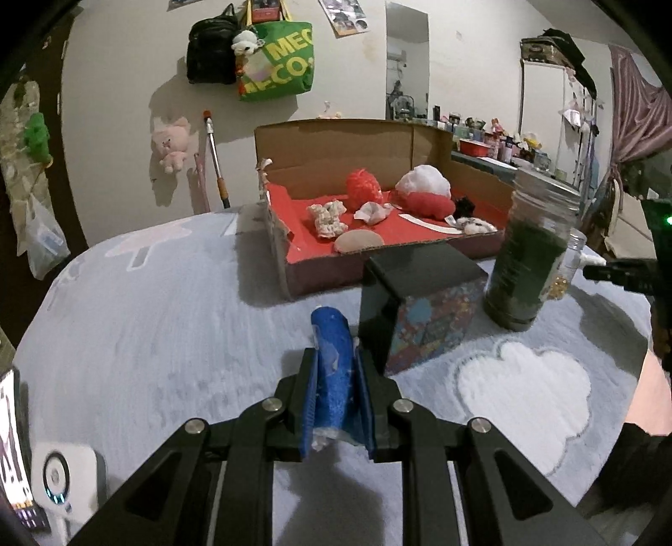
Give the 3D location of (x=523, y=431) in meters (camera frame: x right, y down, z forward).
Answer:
(0.117, 0.088, 0.112)

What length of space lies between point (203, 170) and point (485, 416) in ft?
4.212

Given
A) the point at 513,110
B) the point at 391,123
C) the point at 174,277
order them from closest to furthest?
the point at 174,277
the point at 391,123
the point at 513,110

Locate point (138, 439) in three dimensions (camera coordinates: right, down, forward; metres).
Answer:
(-0.123, 0.092, 0.104)

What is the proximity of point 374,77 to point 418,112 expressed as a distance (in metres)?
0.343

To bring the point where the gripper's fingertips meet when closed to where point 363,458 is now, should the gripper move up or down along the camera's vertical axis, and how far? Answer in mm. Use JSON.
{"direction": "down", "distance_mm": 52}

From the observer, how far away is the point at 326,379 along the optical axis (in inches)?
4.20

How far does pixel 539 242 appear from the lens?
0.139 meters

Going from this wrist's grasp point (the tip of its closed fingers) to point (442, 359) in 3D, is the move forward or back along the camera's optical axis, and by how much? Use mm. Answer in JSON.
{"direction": "forward", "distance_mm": 34}

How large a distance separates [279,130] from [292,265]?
0.916 feet

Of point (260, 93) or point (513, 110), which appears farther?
point (513, 110)

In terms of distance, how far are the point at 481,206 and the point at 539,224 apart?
282 millimetres

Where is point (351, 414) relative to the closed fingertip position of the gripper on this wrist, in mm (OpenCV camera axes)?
(6, 16, -32)

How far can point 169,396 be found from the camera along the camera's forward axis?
133 mm

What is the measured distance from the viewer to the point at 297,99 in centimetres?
96.6

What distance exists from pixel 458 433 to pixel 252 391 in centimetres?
11.9

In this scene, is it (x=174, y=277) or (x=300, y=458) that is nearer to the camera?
(x=300, y=458)

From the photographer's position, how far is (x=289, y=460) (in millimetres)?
66

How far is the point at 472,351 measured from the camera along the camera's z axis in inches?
6.61

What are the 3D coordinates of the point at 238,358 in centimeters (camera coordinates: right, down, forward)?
(-6.7, 4.6, 16.3)

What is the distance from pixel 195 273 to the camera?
0.244 meters

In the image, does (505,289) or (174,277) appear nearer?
(505,289)

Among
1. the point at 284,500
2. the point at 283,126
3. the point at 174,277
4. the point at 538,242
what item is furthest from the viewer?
the point at 283,126

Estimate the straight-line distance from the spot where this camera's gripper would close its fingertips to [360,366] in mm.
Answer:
26

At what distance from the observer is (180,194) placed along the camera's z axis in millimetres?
1028

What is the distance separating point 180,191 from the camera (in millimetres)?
1022

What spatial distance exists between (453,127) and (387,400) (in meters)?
1.447
